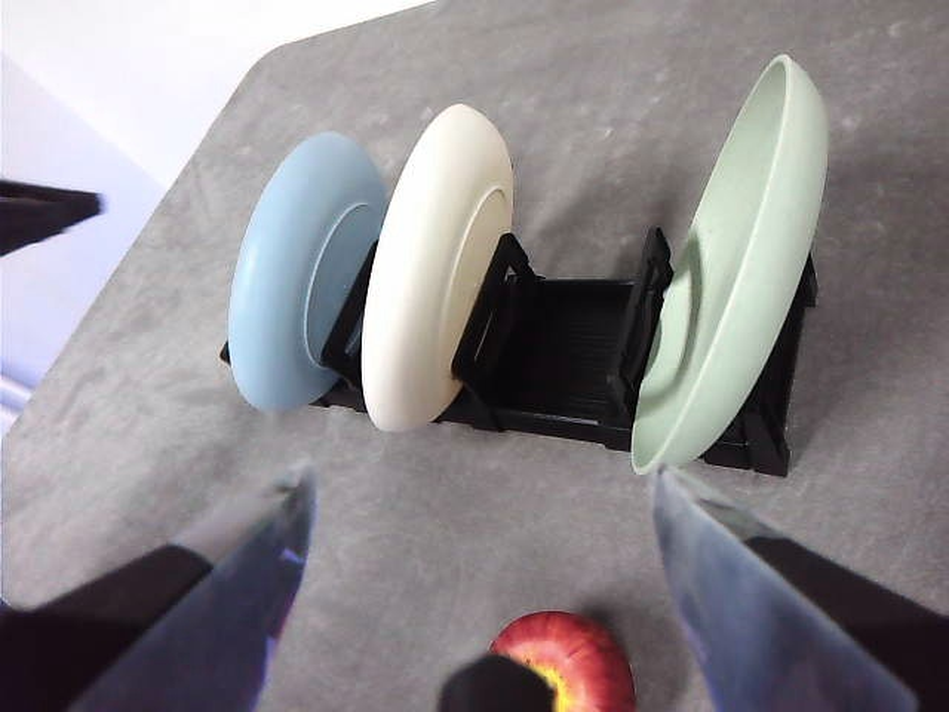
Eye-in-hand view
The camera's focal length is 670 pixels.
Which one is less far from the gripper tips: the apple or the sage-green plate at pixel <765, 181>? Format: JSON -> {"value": "sage-green plate"}
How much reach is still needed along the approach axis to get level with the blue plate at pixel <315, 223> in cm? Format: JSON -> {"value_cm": 29.0}
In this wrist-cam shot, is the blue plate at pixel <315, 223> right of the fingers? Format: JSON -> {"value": false}
